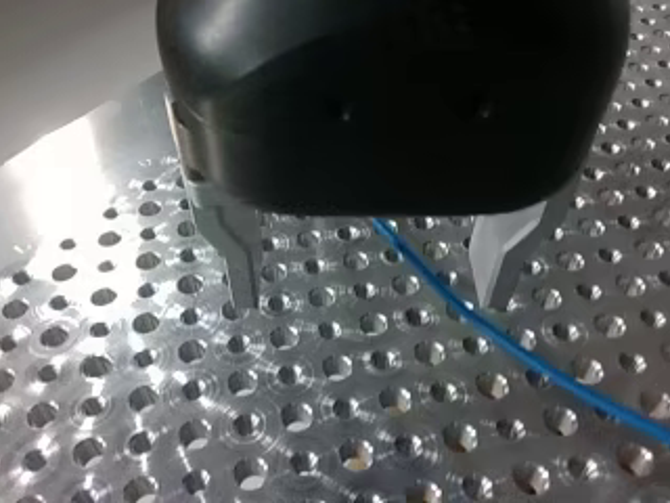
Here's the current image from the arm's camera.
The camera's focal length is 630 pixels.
Distance of the surface at (x=390, y=390) from the lens, in centimeters? Just the number.
18.3
Work out how far the surface at (x=637, y=185) is from the silver perforated metal table at (x=80, y=399). In centimeters, please. Just the number.
21.0
Depth estimate for the silver perforated metal table at (x=80, y=399), please. In centimeters, please. Just the number.
18.3
The surface at (x=323, y=428) — depth, in centimeters? Just the number.
17.5
depth of the surface at (x=551, y=455)
In centimeters, please. Just the number.
16.8
Estimate the distance from the camera to the surface at (x=264, y=445). In centimeters, please. Just the number.
17.1
Where along the depth axis is the surface at (x=344, y=424), counting from the camera, in centimeters? Just the number.
17.5
